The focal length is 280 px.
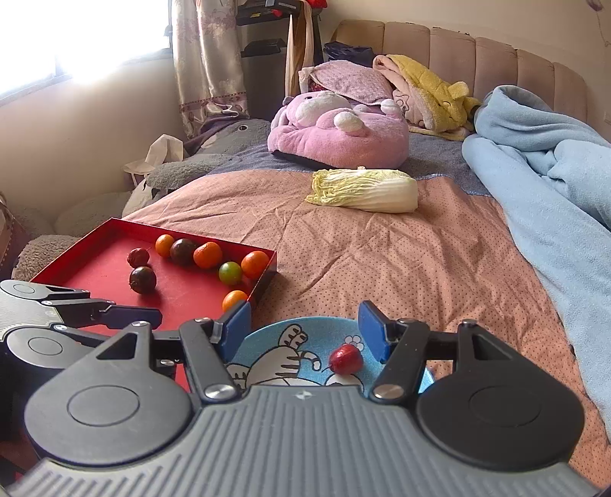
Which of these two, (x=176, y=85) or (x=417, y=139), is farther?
(x=176, y=85)

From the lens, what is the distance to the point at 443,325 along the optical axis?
0.971 feet

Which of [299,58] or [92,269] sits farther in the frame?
[299,58]

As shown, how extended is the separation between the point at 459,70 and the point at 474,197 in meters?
1.429

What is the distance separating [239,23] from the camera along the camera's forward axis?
1376 millimetres

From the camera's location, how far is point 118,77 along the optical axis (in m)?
1.044

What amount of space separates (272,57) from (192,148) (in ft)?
2.757

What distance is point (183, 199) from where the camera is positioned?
54.5cm

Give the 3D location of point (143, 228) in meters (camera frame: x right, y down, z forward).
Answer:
(-0.273, -0.018, 0.429)

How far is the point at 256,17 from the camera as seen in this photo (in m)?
1.335

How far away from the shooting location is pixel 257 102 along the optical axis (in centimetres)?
182.3

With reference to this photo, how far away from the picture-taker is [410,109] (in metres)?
1.068

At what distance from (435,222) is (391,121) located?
308mm

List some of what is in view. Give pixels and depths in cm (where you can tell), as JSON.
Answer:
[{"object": "napa cabbage", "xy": [364, 190], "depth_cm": 49.1}, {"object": "light blue blanket", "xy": [553, 183]}, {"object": "pink plush toy", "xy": [336, 133], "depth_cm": 60.0}]

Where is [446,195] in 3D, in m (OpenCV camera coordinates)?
(0.277, -0.086, 0.504)

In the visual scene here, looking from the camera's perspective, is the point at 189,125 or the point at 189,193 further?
the point at 189,125

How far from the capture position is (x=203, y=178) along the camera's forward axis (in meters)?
0.702

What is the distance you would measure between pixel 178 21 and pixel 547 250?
1848 millimetres
